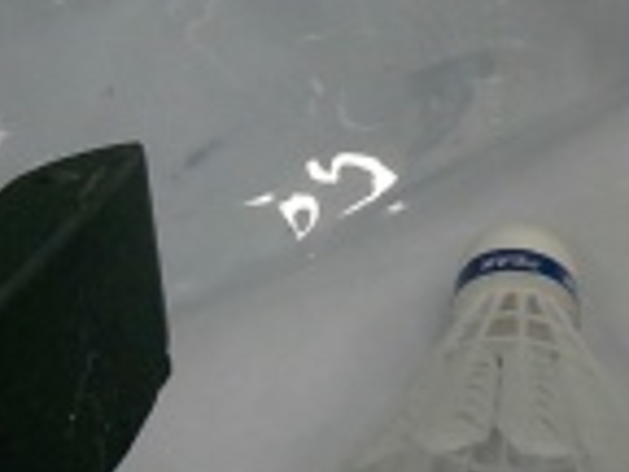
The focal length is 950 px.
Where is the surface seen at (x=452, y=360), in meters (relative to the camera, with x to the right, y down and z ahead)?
(0.030, 0.026, 0.200)

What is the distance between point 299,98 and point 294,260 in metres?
0.049

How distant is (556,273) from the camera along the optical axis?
0.206m

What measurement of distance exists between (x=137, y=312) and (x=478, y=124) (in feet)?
0.518

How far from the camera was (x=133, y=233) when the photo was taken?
0.094 meters

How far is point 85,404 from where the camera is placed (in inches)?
3.37

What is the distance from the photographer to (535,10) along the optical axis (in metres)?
0.256

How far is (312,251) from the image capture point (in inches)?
8.86

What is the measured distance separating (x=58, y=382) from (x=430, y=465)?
0.124m

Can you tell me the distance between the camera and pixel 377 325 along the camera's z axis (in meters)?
0.212

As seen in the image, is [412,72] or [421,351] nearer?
[421,351]

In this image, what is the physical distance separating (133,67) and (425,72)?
0.079 metres

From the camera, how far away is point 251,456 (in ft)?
0.655

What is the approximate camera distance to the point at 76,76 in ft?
0.883

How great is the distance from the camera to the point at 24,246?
0.081 meters

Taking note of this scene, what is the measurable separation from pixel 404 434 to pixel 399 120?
85 mm

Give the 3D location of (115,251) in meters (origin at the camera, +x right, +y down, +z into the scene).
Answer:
(-0.018, 0.001, 0.091)

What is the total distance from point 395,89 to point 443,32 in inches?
0.94

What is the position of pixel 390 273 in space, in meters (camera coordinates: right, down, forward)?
(0.018, 0.008, 0.219)
